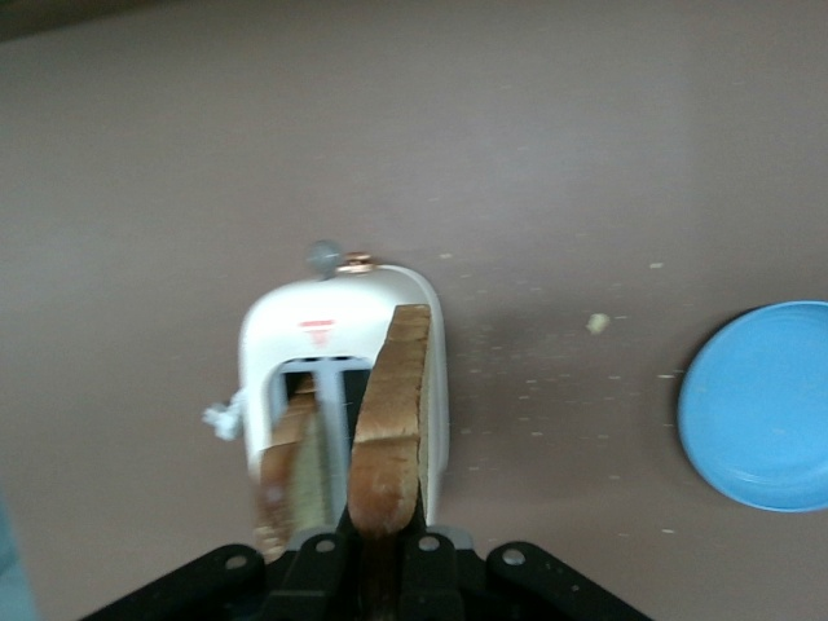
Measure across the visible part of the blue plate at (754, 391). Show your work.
Actual size ≈ 18.4 cm
Edges: (753, 311), (753, 506)
Apparent size = 506 − 311 = 195 px
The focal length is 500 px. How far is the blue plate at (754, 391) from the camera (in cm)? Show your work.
Distance = focal length × actual size ÷ apparent size = 500 × 18.4 ÷ 195 = 47.2 cm
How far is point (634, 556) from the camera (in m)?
0.508
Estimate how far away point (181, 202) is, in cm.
49.9
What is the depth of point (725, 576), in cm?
50.2
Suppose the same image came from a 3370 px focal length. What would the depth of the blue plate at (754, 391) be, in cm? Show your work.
Distance = focal length × actual size ÷ apparent size = 3370 × 18.4 ÷ 195 = 318.0 cm
